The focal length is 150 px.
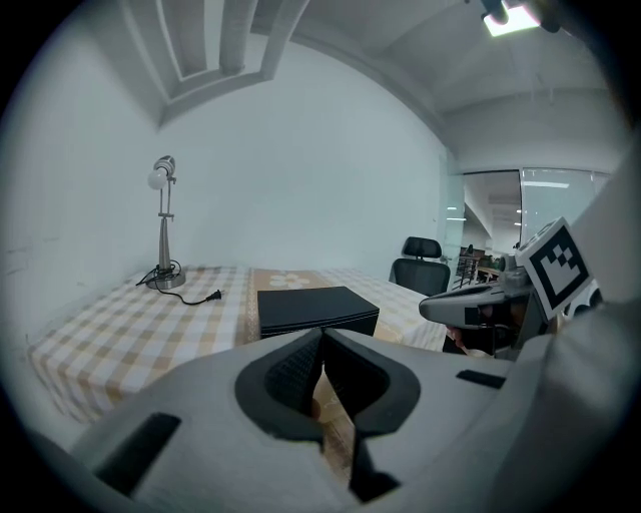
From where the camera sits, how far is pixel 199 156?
0.516 m

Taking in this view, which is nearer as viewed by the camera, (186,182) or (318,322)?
(318,322)

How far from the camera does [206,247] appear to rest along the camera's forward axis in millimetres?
614

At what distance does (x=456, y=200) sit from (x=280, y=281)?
249.6 centimetres

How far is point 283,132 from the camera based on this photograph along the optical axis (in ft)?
2.150

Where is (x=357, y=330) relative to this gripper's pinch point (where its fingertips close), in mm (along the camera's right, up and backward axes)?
(55, -72, -130)

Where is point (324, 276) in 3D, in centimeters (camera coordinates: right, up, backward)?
(2.0, -9.5, -76.0)

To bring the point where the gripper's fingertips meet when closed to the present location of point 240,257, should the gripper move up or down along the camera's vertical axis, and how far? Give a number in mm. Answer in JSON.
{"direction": "up", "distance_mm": 56}

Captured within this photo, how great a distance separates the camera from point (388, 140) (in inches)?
37.79

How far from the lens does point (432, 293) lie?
111.5cm

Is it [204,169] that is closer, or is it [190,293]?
[190,293]

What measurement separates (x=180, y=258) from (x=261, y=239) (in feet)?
1.348

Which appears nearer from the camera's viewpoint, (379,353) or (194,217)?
(379,353)

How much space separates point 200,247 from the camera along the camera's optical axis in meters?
0.601

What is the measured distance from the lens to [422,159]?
1187mm

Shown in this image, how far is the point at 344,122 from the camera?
0.780 metres

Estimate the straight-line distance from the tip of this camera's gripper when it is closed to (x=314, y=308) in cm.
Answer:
13.6

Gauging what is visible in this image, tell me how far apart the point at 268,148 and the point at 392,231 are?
3.329ft

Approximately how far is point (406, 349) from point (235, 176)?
0.827 metres

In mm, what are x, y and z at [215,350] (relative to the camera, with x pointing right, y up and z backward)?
(-189, -168, -215)

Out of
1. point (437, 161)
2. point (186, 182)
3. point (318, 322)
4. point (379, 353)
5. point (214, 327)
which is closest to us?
point (379, 353)

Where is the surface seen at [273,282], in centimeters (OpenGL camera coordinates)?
(-19.1, -10.2, -60.3)

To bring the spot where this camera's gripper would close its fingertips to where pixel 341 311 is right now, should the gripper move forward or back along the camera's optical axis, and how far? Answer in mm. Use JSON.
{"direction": "forward", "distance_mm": 128}

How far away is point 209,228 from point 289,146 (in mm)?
582

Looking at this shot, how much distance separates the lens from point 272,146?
65.1 cm

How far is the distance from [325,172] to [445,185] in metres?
1.712

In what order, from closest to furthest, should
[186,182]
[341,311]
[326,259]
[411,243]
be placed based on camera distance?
[341,311] < [186,182] < [326,259] < [411,243]
